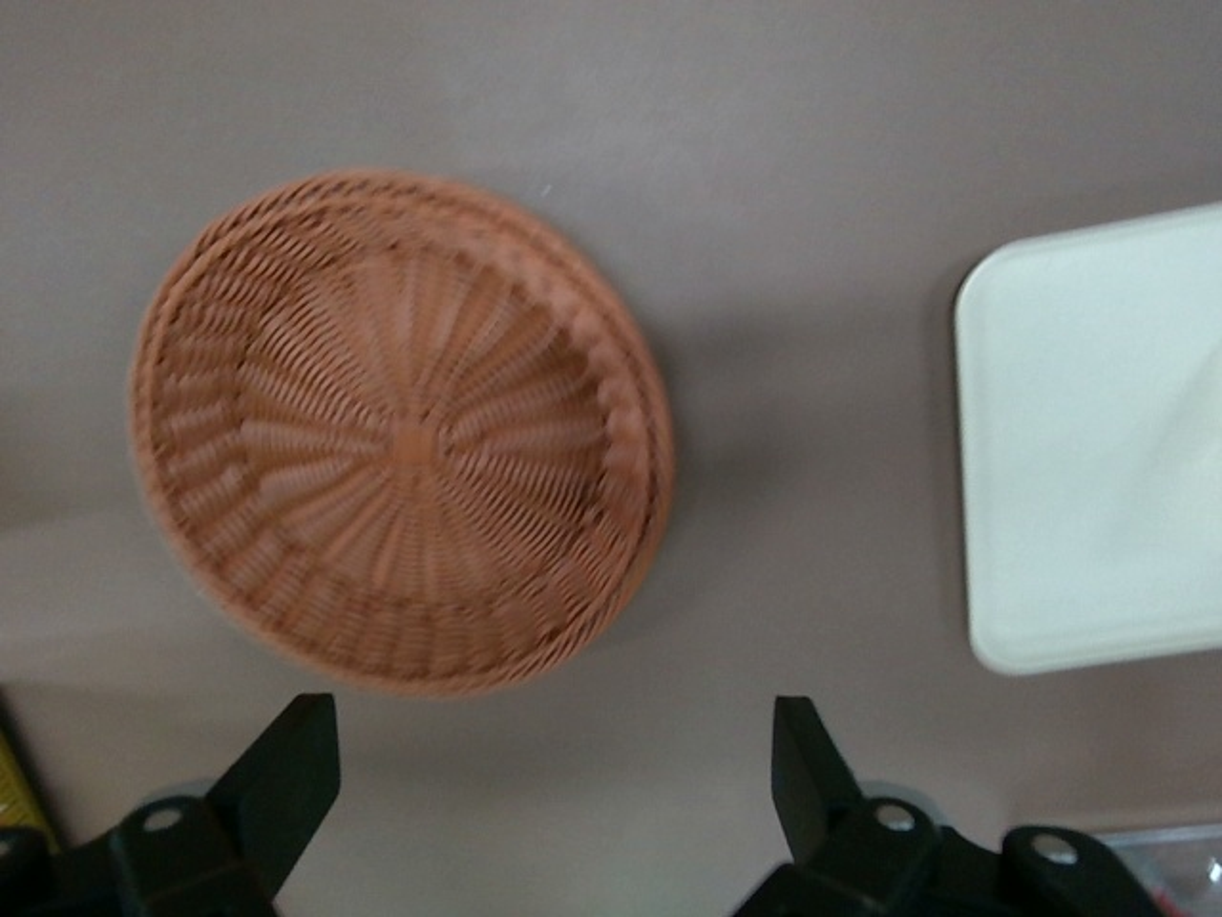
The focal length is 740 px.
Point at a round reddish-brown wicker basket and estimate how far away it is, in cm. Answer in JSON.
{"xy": [401, 421], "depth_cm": 43.3}
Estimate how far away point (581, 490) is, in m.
0.438
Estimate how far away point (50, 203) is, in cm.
41.3
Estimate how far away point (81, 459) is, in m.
0.462
